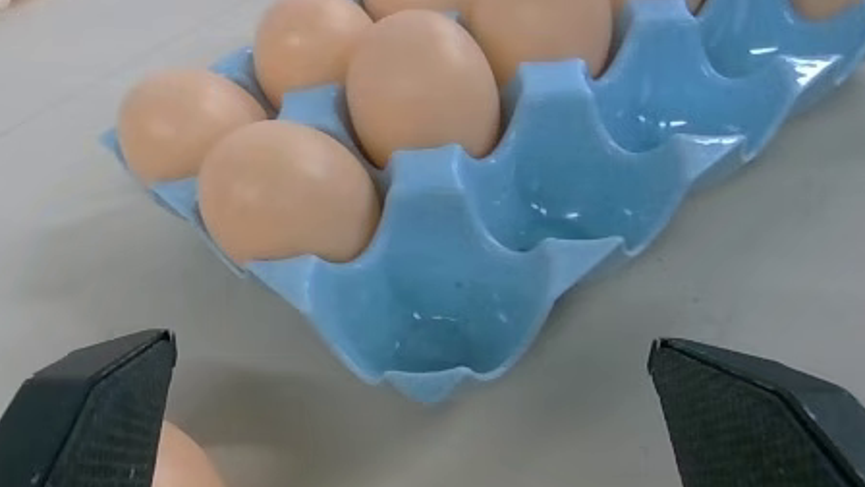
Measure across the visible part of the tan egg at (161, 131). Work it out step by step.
Actual size ≈ 3.4 cm
Edge pixels: (126, 160), (227, 80)
Apparent size = √((227 - 126)² + (160 - 80)²) = 129 px
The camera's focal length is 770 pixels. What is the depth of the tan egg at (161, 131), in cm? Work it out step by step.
Distance = focal length × actual size / apparent size = 770 × 3.4 / 129 = 20.3 cm
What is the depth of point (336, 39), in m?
0.207
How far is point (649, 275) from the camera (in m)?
0.195
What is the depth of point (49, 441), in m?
0.067
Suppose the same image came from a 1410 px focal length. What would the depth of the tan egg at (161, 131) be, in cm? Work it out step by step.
Distance = focal length × actual size / apparent size = 1410 × 3.4 / 129 = 37.2 cm
